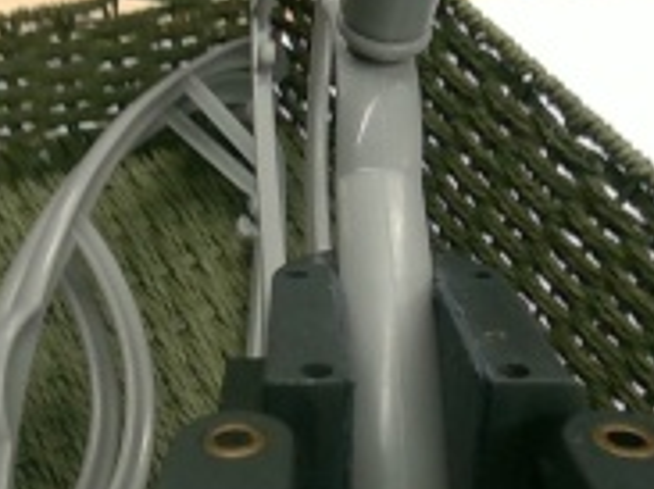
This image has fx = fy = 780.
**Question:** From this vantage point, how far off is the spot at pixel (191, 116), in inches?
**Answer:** approximately 12.2 inches

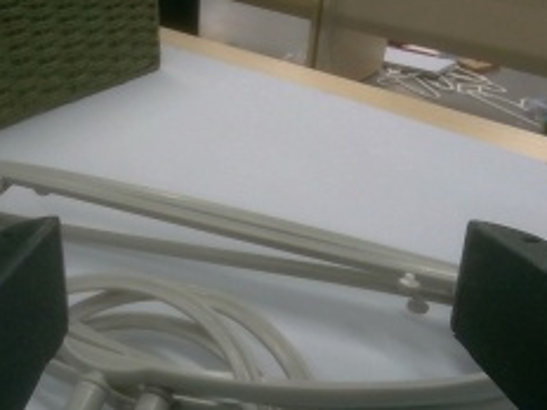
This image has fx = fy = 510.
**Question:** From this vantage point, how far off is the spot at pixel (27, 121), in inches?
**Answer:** approximately 16.6 inches

